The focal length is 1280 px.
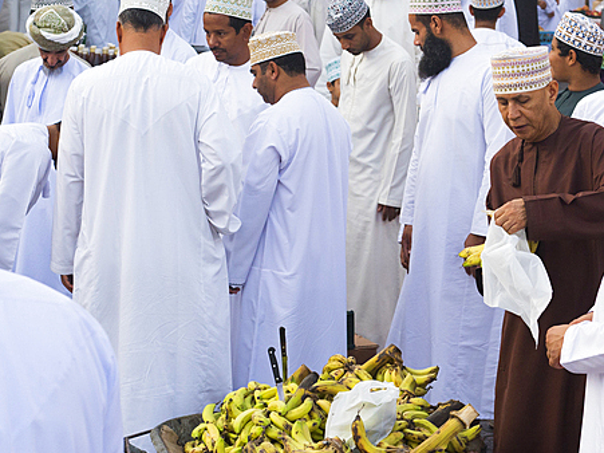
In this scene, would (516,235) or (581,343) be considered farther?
(516,235)

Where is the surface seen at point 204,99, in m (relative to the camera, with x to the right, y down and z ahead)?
(-0.40, -0.52, 5.25)

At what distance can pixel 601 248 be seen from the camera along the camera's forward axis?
462 centimetres

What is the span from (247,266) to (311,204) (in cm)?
42

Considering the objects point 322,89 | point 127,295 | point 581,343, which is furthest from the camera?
point 322,89

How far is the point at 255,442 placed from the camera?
3.77 meters

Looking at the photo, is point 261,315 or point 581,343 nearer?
point 581,343

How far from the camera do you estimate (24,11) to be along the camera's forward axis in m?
13.3

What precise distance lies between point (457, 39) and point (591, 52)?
819 mm

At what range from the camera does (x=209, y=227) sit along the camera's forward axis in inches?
210

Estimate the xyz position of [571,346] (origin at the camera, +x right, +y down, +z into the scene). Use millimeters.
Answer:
(748, 333, 3541)

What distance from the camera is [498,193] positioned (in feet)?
15.6

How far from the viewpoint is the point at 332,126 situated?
18.4ft

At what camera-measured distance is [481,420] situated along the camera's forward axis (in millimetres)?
5942

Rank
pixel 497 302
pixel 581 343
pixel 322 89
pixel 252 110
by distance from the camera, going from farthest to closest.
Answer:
pixel 322 89
pixel 252 110
pixel 497 302
pixel 581 343

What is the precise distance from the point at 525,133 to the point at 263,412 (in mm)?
1393

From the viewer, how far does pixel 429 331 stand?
241 inches

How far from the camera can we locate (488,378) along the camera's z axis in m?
5.98

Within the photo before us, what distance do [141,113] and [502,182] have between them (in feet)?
4.85

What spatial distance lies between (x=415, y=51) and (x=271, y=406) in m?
7.26

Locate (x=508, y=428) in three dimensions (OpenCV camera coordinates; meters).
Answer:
(0.73, 0.71, 4.52)

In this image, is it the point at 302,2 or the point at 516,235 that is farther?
the point at 302,2

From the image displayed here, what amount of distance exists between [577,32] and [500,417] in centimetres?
195
